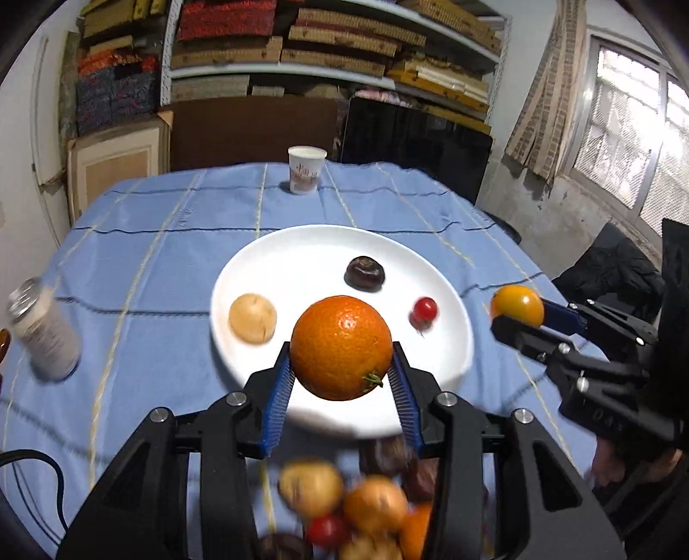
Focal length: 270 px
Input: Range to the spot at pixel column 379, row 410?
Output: 19.5 cm
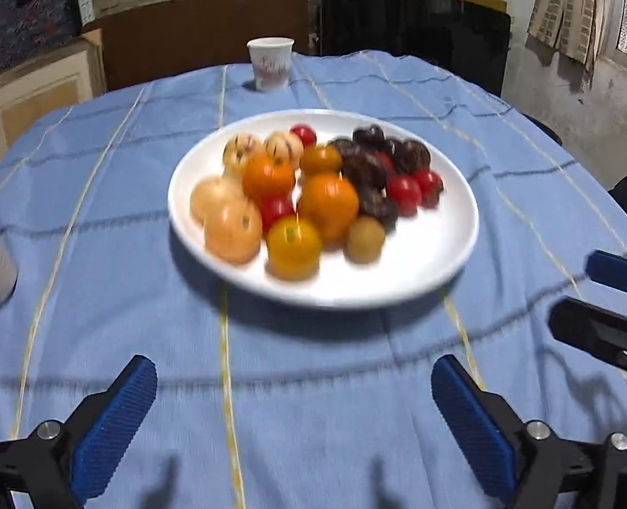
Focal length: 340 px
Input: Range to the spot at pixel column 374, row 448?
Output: 16.3 cm
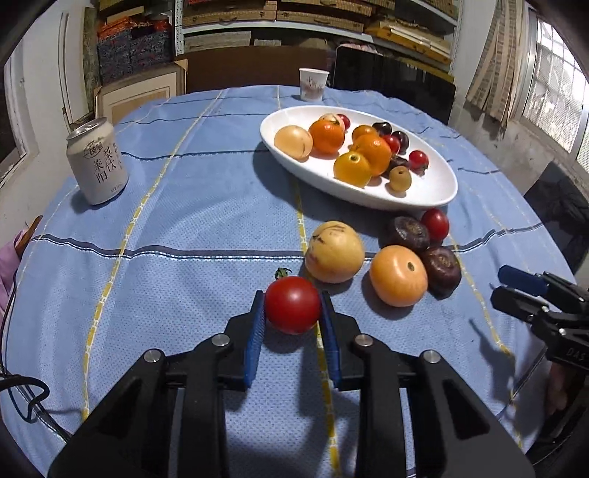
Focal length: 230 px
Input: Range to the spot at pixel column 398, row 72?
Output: 102.5 cm
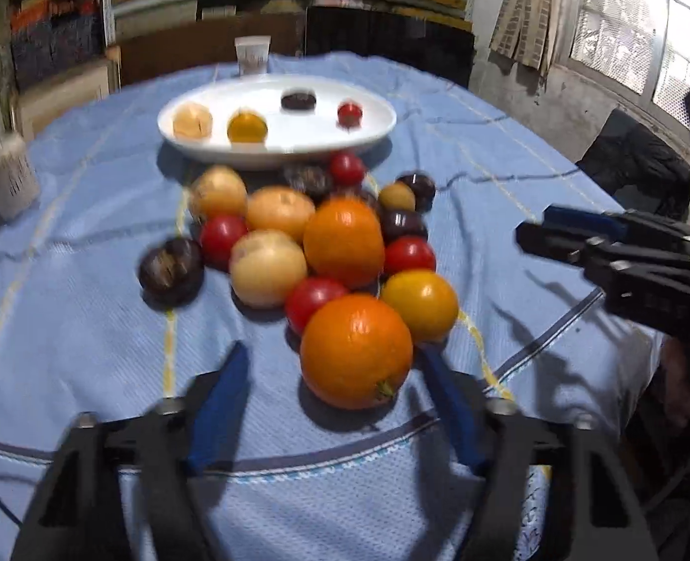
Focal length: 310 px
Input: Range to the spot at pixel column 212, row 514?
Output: 8.3 cm
